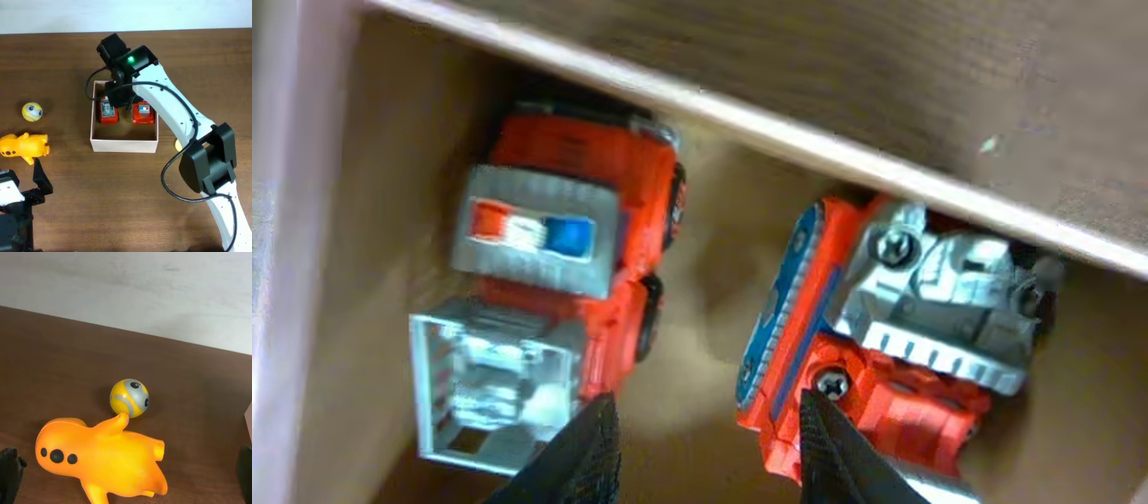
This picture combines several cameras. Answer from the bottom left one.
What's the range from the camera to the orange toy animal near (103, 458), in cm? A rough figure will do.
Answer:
About 21 centimeters.
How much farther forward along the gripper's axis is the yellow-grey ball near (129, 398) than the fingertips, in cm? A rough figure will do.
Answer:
About 19 centimeters.
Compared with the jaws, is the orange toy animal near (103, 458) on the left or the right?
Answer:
Left.
